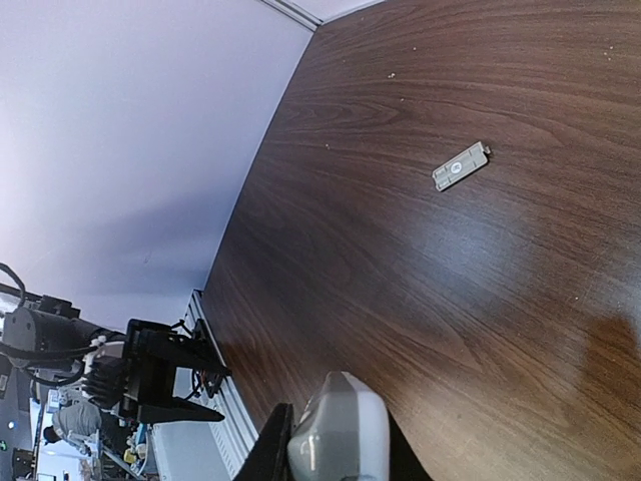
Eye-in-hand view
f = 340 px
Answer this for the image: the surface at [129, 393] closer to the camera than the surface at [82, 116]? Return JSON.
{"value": true}
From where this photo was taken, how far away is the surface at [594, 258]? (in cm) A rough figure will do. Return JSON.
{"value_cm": 18}
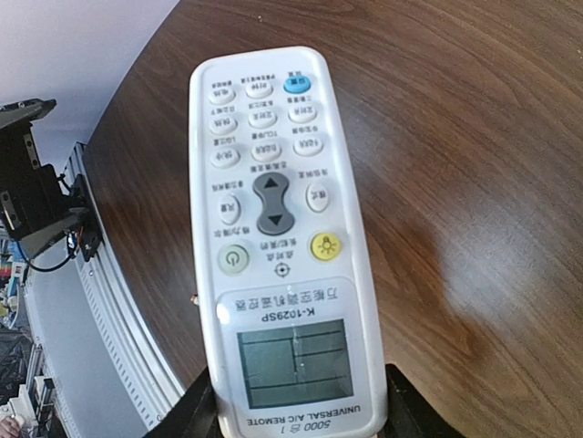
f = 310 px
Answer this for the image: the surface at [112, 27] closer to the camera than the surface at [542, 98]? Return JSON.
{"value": false}
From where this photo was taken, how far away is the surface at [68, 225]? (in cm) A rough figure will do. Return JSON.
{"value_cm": 20}
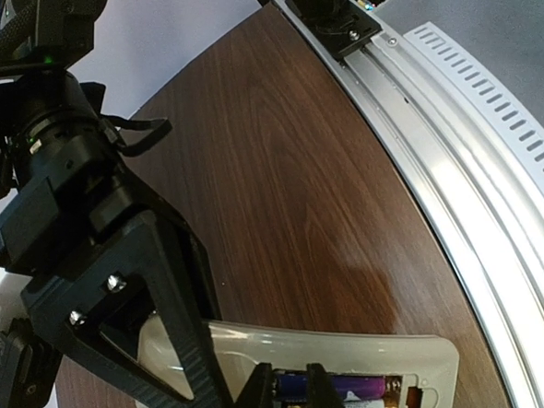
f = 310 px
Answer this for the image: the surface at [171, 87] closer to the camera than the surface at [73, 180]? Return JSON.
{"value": false}
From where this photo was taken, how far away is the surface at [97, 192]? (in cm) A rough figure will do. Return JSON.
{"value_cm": 9}
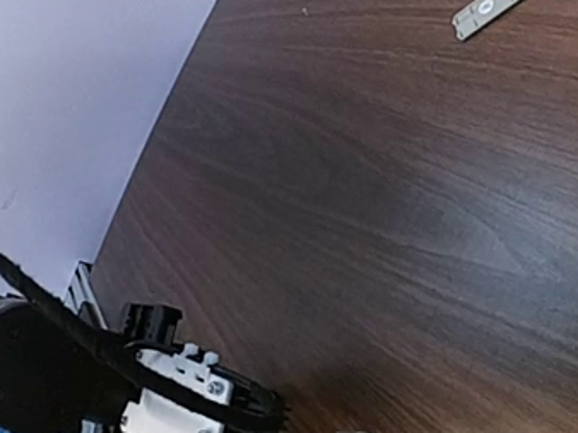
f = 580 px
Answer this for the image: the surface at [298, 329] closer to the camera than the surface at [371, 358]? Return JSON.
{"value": false}
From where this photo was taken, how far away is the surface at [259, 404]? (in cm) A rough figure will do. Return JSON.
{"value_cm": 27}
